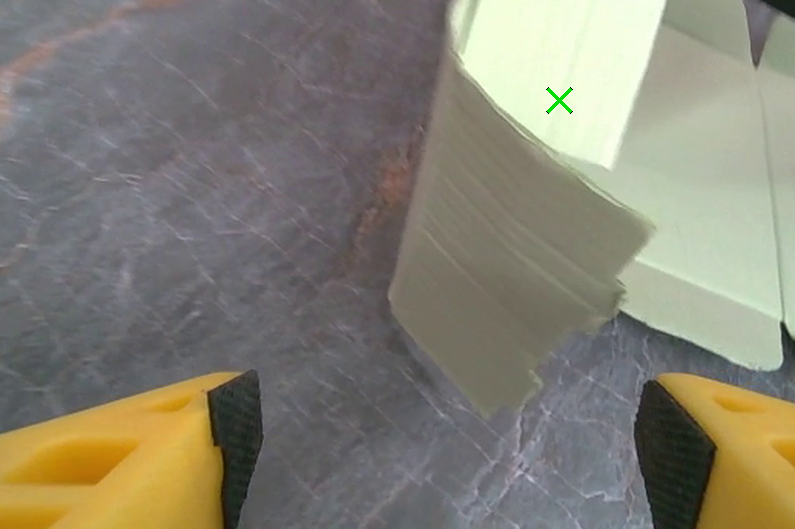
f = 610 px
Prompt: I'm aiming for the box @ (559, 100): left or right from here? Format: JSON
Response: {"result": "right"}

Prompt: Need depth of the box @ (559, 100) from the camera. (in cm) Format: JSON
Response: {"result_cm": 11.4}

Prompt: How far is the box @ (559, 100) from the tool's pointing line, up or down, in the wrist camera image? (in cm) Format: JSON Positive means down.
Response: {"down_cm": -3.5}

